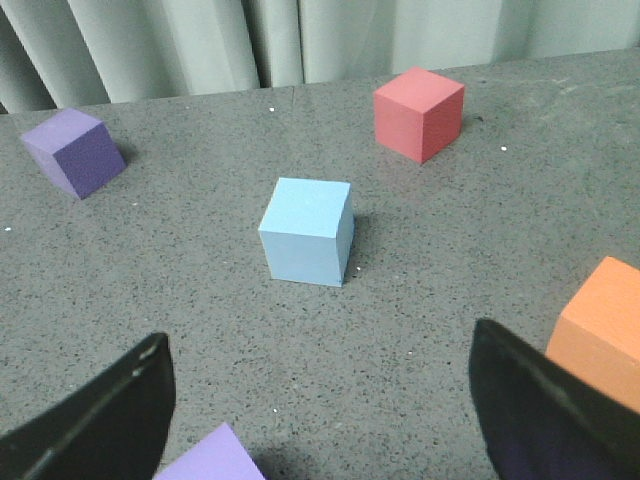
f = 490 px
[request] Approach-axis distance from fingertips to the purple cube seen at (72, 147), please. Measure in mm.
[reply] 374 millimeters forward.
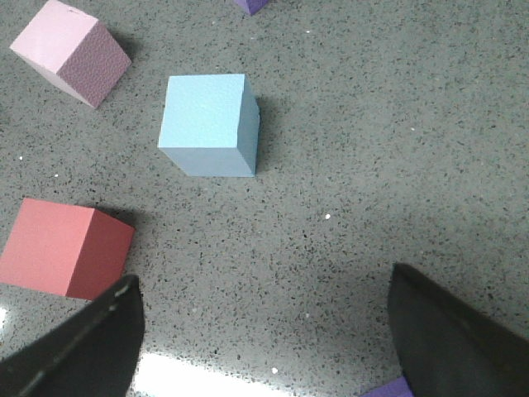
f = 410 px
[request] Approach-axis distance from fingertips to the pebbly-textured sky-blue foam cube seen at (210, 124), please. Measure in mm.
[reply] 189 millimeters forward.
